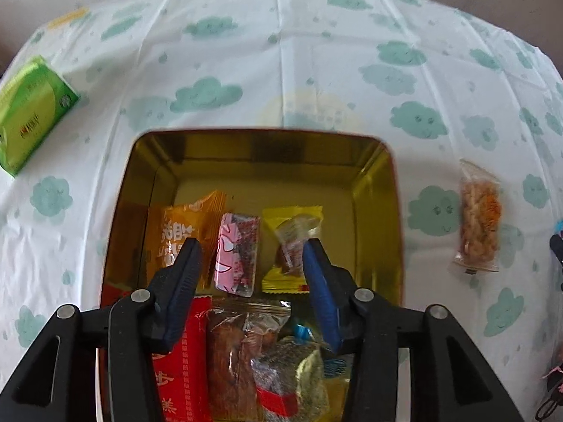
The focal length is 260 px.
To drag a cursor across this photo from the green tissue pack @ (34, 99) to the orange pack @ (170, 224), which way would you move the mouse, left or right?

Right.

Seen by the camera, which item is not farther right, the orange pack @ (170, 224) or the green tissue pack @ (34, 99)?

The green tissue pack.

